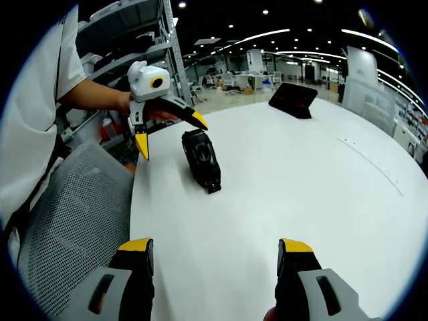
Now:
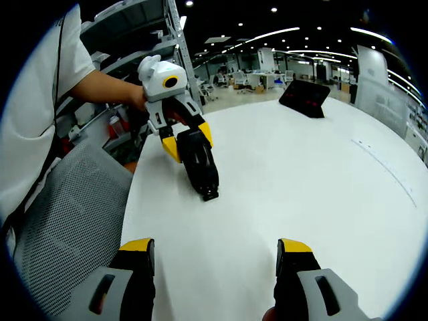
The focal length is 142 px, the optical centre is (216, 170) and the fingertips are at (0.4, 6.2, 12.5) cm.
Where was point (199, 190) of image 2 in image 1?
[204, 185]
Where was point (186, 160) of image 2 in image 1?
[191, 158]
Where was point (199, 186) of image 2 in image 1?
[204, 181]
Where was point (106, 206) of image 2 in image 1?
[110, 205]
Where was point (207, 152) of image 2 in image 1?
[211, 150]
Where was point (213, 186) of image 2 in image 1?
[217, 180]
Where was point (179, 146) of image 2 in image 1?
[186, 146]
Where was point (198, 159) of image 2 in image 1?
[205, 157]
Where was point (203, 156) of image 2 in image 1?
[208, 154]
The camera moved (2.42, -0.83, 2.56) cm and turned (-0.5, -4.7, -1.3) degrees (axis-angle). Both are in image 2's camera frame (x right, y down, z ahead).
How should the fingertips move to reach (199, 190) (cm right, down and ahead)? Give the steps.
Same point in image 1: (204, 185)
Lens distortion: small
With the camera's turn undone = (204, 185) rotated by (0.5, 4.7, 1.3) degrees = (215, 184)
Shift in x = 215 - 199 = 16 px
Pixels from centre = 215 - 216 = -1 px
Depth = (focal length × move right - pixels from centre × move ahead) / shift = (142 × 2.42 - (-1) × 2.56) / 16 = (343.64 - (-2.56)) / 16 = 346.2 / 16 = 21.6 cm
Right of the camera = (x - centre x) × depth / focal length = (199 - 216) × 21.6 / 142 = -2.6 cm
Down from the camera = (y - centre y) × depth / focal length = (190 - 170) × 21.6 / 142 = 3.0 cm
Offset = (right, down, depth) - fingertips = (-2.6, 3.0, 21.6) - (0.4, 6.2, 12.5) = (-3.0, -3.2, 9.1) cm
Between the fingers? no
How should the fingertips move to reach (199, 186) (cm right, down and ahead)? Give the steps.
Same point in image 1: (204, 181)
Lens distortion: small
With the camera's turn undone = (204, 181) rotated by (0.5, 4.7, 1.3) degrees = (215, 180)
Shift in x = 215 - 199 = 16 px
Pixels from centre = 215 - 216 = -1 px
Depth = (focal length × move right - pixels from centre × move ahead) / shift = (142 × 2.42 - (-1) × 2.56) / 16 = (343.64 - (-2.56)) / 16 = 346.2 / 16 = 21.6 cm
Right of the camera = (x - centre x) × depth / focal length = (199 - 216) × 21.6 / 142 = -2.6 cm
Down from the camera = (y - centre y) × depth / focal length = (186 - 170) × 21.6 / 142 = 2.4 cm
Offset = (right, down, depth) - fingertips = (-2.6, 2.4, 21.6) - (0.4, 6.2, 12.5) = (-3.0, -3.8, 9.1) cm
Between the fingers? no
